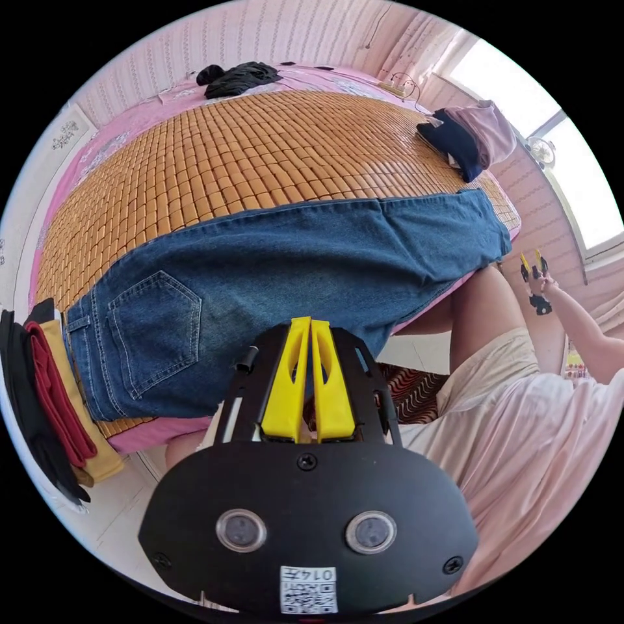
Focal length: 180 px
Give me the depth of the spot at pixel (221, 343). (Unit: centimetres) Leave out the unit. 23.9
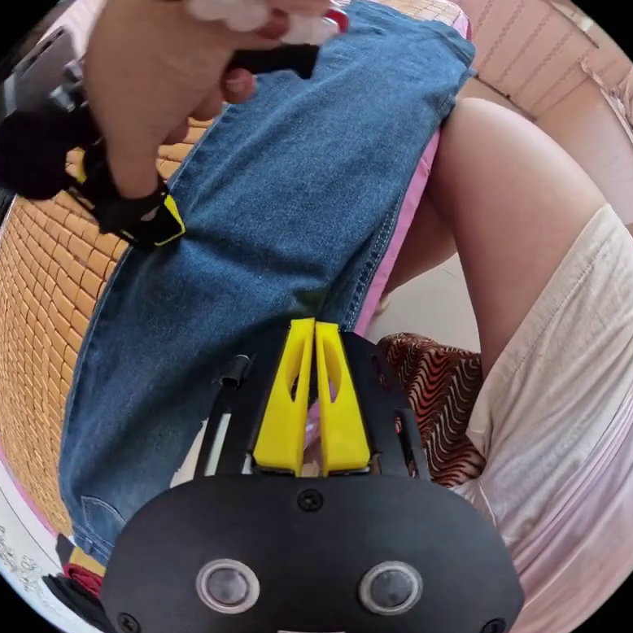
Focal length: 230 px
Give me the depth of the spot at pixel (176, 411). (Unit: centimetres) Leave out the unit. 17.8
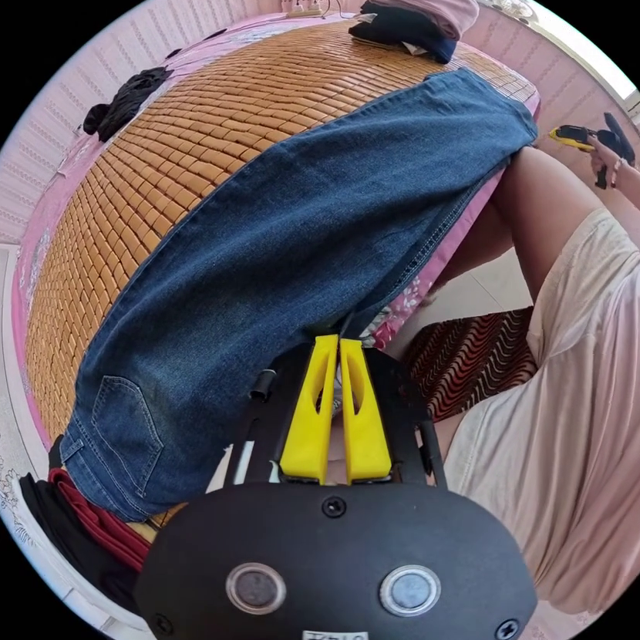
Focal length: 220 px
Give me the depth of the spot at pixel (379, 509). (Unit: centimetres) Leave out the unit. 4.0
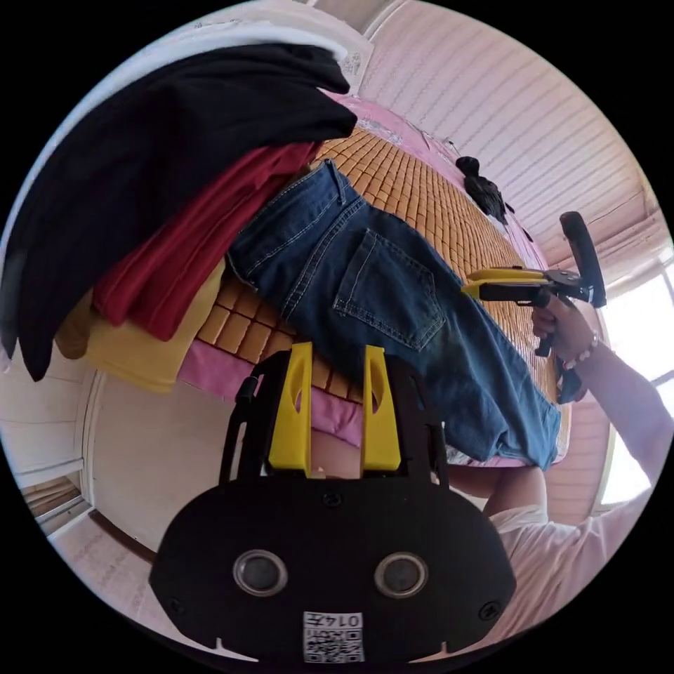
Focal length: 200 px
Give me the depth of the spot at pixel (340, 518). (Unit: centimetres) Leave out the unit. 4.0
